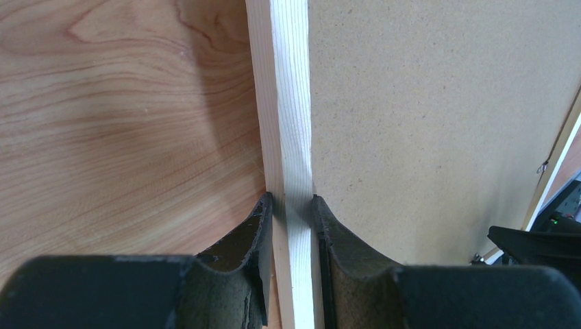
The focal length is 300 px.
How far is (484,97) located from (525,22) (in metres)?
0.064

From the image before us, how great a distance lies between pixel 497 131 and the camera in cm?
26.4

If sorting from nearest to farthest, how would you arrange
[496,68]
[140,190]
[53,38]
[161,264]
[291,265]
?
1. [161,264]
2. [53,38]
3. [140,190]
4. [291,265]
5. [496,68]

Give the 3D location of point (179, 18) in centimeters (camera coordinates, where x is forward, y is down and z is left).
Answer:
(12.5, -6.3, 4.9)

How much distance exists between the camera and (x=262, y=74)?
0.129 metres

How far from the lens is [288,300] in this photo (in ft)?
0.592

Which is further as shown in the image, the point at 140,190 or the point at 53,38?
the point at 140,190

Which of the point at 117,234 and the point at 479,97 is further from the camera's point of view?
the point at 479,97

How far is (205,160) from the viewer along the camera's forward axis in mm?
150

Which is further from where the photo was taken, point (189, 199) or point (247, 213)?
point (247, 213)

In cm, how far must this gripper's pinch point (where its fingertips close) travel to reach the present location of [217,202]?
4.3

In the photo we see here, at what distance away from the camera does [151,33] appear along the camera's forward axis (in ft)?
0.398

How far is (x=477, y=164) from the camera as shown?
0.268m

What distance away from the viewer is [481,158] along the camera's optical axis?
267 millimetres

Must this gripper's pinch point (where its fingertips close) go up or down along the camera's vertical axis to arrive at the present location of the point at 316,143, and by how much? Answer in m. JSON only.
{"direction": "up", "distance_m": 0.031}

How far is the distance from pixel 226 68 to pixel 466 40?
0.162 m

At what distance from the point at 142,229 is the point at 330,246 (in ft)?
0.346

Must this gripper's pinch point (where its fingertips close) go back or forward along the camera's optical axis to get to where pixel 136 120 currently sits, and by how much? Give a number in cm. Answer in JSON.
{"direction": "back", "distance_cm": 2.1}

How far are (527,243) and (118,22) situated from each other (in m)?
0.334

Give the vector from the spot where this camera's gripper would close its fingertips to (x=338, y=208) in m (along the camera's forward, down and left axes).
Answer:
(0.043, 0.009, -0.029)

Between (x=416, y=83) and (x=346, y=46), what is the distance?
2.46 inches

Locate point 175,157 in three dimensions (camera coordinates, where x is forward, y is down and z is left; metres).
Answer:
(0.143, -0.005, 0.058)

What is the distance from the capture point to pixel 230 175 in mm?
160

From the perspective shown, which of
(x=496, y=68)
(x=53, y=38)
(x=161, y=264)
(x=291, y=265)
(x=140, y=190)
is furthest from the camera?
(x=496, y=68)

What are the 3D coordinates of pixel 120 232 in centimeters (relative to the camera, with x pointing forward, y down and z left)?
(14.0, 3.1, 8.4)

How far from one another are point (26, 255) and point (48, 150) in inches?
1.86

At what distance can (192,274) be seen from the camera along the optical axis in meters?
0.034
